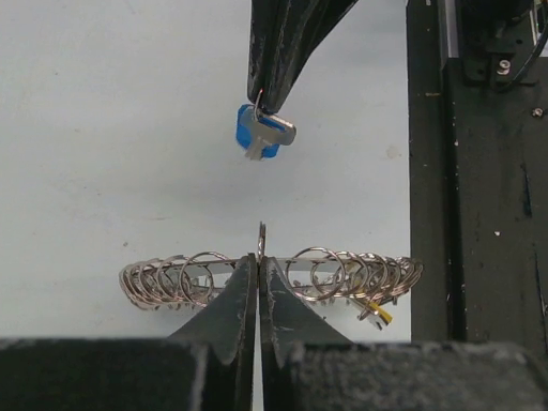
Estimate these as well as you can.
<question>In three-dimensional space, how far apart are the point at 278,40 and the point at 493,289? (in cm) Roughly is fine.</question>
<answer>Approximately 30 cm.</answer>
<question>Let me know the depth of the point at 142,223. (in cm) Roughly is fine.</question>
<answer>Approximately 37 cm.</answer>
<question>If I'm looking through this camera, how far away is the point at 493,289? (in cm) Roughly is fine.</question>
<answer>Approximately 35 cm.</answer>
